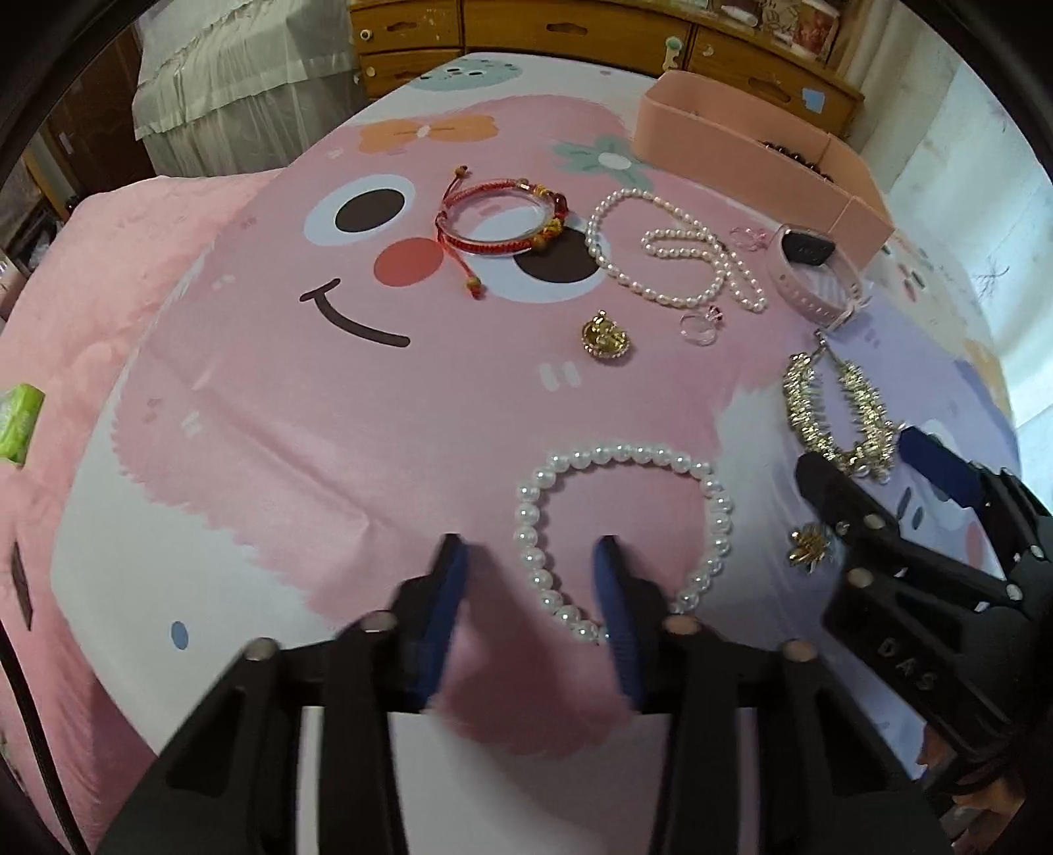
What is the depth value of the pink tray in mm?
About 165 millimeters.
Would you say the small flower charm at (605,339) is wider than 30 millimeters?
No.
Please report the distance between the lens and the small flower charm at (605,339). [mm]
About 151 millimeters.
